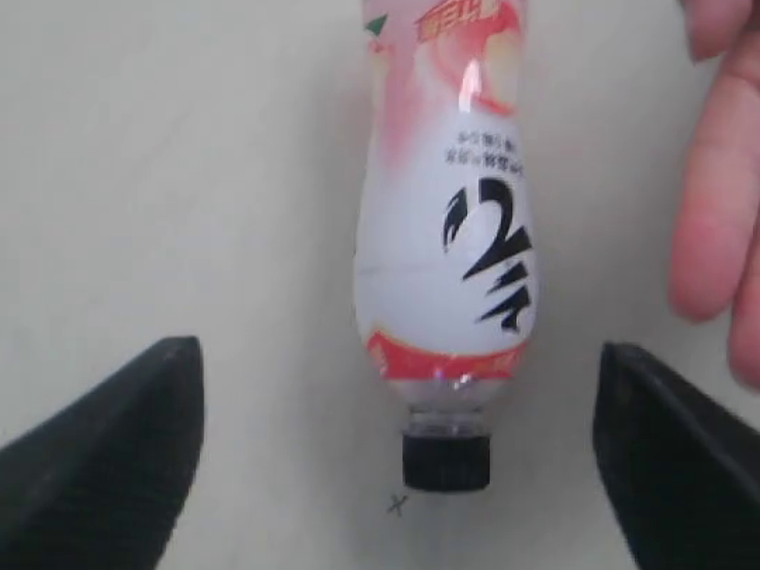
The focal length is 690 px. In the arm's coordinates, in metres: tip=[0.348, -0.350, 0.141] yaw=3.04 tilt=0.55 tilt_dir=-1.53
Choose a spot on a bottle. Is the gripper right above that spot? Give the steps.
Bottle: at (445, 223)
Where the gripper would land: (433, 365)
Gap right in the picture ≈ 0.004 m
Gap up in the picture ≈ 0.046 m
Picture right, in the arm's axes = (cos(yaw), sin(yaw)) = (cos(3.04), sin(3.04)) = (-0.995, 0.101)
Picture up, in the arm's axes = (-sin(yaw), cos(yaw)) = (-0.101, -0.995)
Move = gap right × picture right + gap up × picture up = 0.004 × (-0.995, 0.101) + 0.046 × (-0.101, -0.995) = (-0.009, -0.045) m
Target = tip + move = (0.348, -0.350) + (-0.009, -0.045) = (0.339, -0.395) m
Length of the move = √((-0.009)² + (-0.045)²) = 0.046 m
Lined up (within 0.02 m)? 0.046 ≥ 0.02, so no
